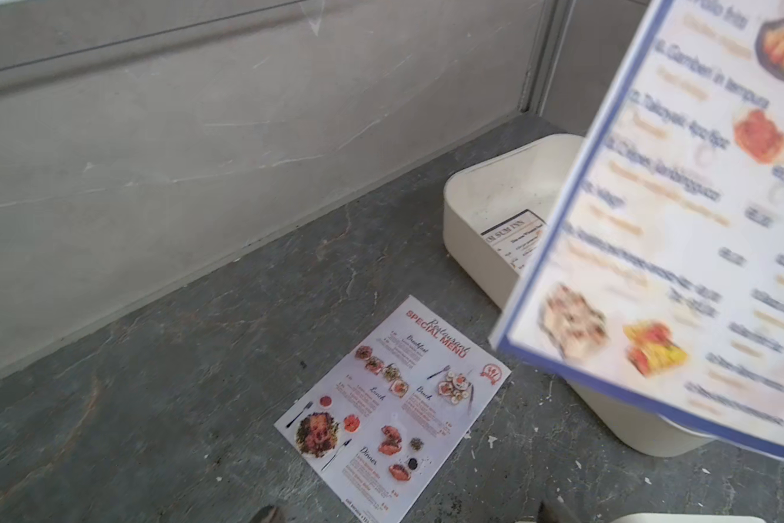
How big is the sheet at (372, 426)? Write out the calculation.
True size ≈ 19.8 cm
Edge pixels: (328, 486), (449, 325)
Size in pixels = √((449 - 328)² + (486 - 325)²) = 201 px
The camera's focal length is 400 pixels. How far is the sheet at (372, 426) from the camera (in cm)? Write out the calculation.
Distance = focal length × true size / size in pixels = 400 × 19.8 / 201 = 39.4 cm
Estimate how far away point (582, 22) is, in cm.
65.7
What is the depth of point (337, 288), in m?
0.471
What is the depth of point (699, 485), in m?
0.361
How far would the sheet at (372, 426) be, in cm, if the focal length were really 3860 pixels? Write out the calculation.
Distance = focal length × true size / size in pixels = 3860 × 19.8 / 201 = 380.2 cm
